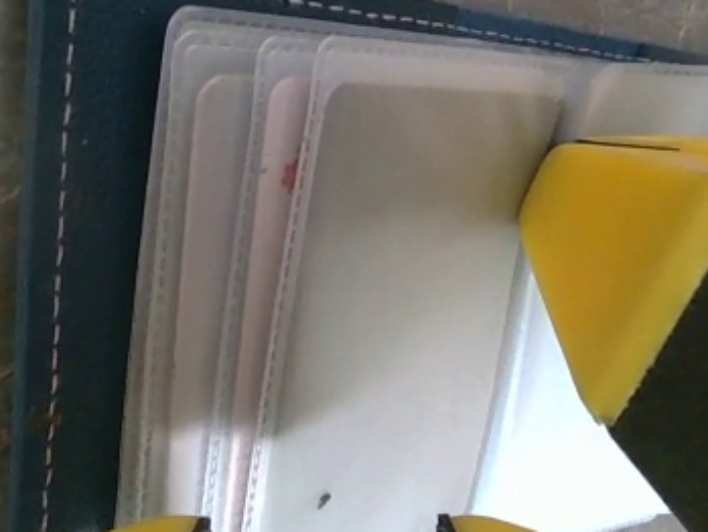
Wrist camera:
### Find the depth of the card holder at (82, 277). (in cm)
8.7

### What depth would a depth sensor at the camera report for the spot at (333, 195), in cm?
10.2

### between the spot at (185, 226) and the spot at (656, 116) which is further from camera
spot at (656, 116)

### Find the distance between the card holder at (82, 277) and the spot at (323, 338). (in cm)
3.5

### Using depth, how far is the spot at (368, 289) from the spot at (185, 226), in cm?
3.1

